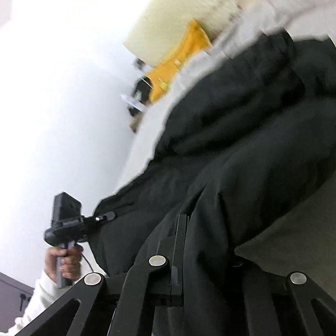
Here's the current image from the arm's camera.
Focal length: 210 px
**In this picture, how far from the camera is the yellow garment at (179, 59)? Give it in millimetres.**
Around 1211 mm.

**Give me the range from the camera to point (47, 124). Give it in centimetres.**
Point (47, 124) sits about 147.5 cm away.

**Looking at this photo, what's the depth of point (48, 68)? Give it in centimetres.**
I'd estimate 154.7 cm.

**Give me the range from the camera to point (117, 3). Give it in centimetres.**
That's 116.7 cm.

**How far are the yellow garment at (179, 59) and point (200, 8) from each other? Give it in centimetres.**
roughly 37.2 cm

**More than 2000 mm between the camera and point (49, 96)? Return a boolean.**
False

